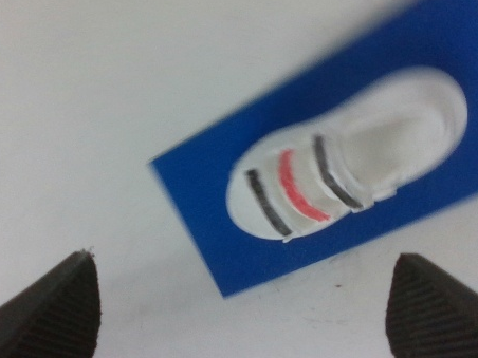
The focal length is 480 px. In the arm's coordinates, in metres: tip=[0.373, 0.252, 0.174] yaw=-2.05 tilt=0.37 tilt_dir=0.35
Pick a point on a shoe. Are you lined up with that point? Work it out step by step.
Shoe: pixel (333, 163)
Going straight down, the gripper lands at: (294, 209)
Gap right in the image ≈ 0.018 m
Gap up in the image ≈ 0.025 m
Image right, in the arm's axes = (cos(yaw), sin(yaw)) = (cos(-2.05), sin(-2.05)) = (-0.461, -0.887)
Image up, in the arm's axes = (-sin(yaw), cos(yaw)) = (0.887, -0.461)
Move = gap right × image right + gap up × image up = 0.018 × (-0.461, -0.887) + 0.025 × (0.887, -0.461) = (0.014, -0.027) m
Goal = tip + move = (0.373, 0.252) + (0.014, -0.027) = (0.387, 0.225) m
Distance to move = √(0.014² + (-0.027)²) = 0.030 m
Lined up (within 0.02 m)? 0.030 ≥ 0.02, so no
